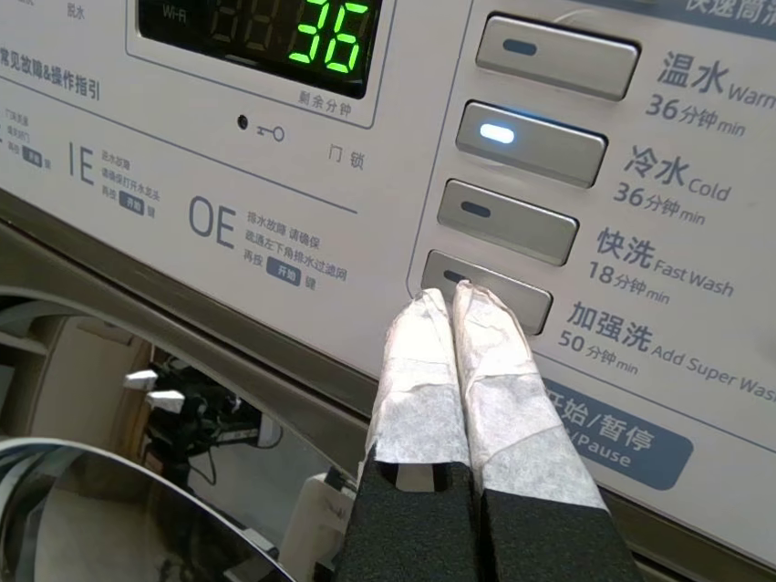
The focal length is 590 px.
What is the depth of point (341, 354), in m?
0.156
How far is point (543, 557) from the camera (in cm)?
7.2
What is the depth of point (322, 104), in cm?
13.5
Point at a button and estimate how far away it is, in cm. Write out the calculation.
Location: (507, 222)
Edges: (442, 201), (571, 244)
Span in pixels = sqrt((571 - 442)**2 + (244 - 201)**2) = 136 px
Physical span ~ 2.9 cm
Distance = focal length * physical span / span in pixels = 590 * 2.9 / 136 = 12.6 cm
